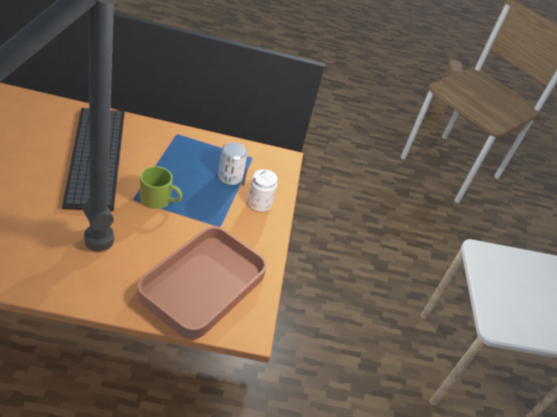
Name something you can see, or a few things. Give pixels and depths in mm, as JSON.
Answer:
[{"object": "can", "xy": [232, 163], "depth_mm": 1690}, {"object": "tray", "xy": [201, 281], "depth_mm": 1484}, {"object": "mug", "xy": [157, 194], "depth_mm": 1593}, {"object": "jar", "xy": [262, 190], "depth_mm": 1635}]

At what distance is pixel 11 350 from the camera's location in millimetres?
1986

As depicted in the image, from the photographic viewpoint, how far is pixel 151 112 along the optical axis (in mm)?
2205

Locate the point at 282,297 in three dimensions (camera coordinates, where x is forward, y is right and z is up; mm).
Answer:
(2335, 15, -355)

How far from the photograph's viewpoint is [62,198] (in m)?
1.60

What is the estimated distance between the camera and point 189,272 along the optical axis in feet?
4.91

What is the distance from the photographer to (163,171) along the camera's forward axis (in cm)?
163.8

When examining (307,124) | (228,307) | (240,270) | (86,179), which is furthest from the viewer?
(307,124)

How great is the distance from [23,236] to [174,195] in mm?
403

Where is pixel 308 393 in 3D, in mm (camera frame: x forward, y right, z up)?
(2061, 107, -653)

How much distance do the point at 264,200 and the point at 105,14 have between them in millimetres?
728

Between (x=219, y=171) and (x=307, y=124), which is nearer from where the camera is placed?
(x=219, y=171)

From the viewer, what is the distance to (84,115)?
72.07 inches

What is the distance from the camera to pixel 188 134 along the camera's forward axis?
1885 mm

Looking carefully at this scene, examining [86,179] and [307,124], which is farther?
[307,124]

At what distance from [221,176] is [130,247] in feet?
1.19

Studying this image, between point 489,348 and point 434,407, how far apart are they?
1.309ft

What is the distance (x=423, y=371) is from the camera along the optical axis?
2.21 m
